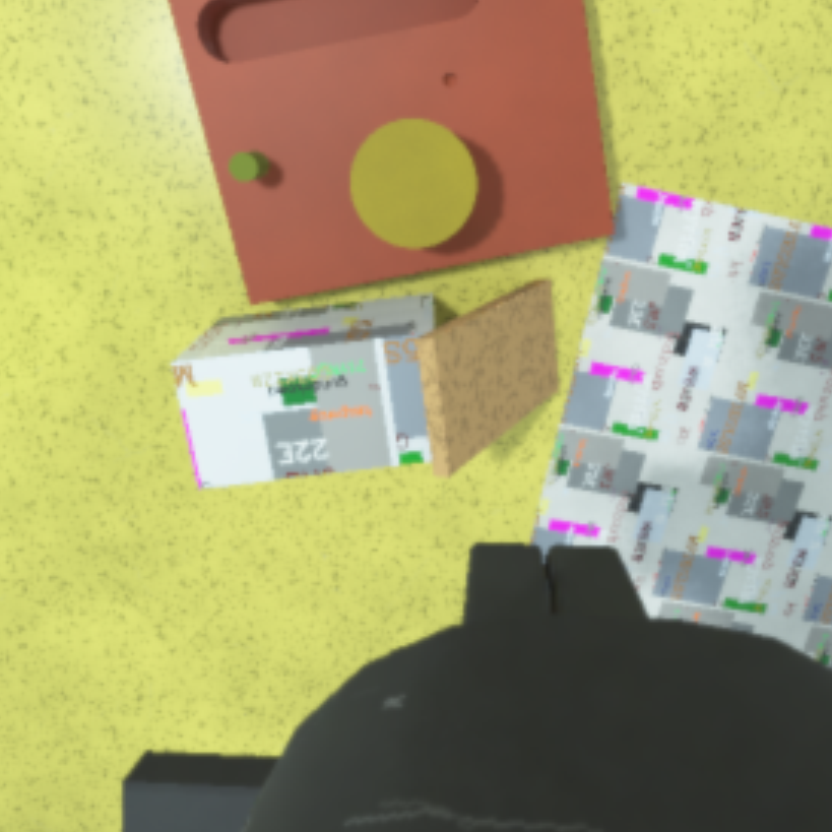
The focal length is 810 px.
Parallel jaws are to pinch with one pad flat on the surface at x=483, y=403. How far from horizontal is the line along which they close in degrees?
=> 33
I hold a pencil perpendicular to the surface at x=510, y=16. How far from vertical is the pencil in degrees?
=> 0
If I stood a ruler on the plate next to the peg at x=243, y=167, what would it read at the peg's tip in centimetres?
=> 2.2
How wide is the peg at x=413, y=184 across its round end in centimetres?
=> 4.2
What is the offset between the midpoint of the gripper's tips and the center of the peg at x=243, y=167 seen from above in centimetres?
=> 10.9
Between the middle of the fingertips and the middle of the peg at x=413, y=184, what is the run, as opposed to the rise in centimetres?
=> 7.1
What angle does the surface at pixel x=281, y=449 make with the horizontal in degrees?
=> 0
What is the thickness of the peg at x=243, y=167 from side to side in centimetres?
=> 1.0
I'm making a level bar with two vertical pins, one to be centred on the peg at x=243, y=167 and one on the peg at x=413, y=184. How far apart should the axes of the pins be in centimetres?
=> 5.8
